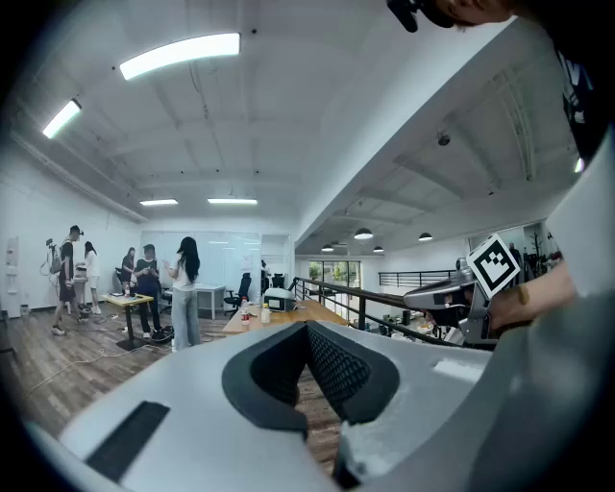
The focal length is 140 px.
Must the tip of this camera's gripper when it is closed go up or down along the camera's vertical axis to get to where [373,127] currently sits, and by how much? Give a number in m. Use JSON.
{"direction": "up", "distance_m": 1.157}

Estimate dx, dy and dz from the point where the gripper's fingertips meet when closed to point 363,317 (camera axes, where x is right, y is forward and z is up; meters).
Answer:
(0.550, 1.186, -0.637)

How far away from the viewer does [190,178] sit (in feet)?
10.31

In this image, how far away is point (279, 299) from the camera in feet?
4.81

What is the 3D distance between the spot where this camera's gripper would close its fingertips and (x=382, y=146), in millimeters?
1375

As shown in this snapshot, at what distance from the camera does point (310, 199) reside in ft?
9.92

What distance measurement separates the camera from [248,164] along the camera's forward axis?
3.18 m

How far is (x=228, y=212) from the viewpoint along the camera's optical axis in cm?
427.1

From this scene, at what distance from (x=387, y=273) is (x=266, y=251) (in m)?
6.89

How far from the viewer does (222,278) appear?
386.6 cm

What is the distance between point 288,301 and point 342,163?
1746 millimetres

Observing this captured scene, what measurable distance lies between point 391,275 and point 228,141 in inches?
360.99

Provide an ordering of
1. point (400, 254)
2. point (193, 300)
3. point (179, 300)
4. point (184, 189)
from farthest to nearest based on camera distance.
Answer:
1. point (400, 254)
2. point (184, 189)
3. point (193, 300)
4. point (179, 300)

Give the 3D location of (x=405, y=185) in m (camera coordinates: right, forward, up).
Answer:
(3.109, 3.898, 1.957)

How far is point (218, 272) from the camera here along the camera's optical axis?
3.87 metres

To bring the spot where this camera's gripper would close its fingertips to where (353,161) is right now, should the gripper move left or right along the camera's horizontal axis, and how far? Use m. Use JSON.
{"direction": "right", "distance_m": 0.495}

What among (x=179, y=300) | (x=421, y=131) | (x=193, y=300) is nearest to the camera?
(x=421, y=131)

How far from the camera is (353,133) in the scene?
135.7 cm

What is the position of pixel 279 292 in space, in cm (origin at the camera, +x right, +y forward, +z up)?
(-29.6, 150.1, -48.3)

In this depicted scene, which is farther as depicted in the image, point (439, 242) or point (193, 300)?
point (439, 242)

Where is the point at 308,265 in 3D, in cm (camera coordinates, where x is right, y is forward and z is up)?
(10.3, 729.6, -92.4)

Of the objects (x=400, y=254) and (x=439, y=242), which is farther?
(x=400, y=254)

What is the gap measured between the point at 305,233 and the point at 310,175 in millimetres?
1376

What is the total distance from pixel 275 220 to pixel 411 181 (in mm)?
4450

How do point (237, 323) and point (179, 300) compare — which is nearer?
point (237, 323)

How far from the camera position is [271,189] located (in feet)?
13.46

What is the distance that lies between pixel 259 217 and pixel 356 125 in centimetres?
385.1
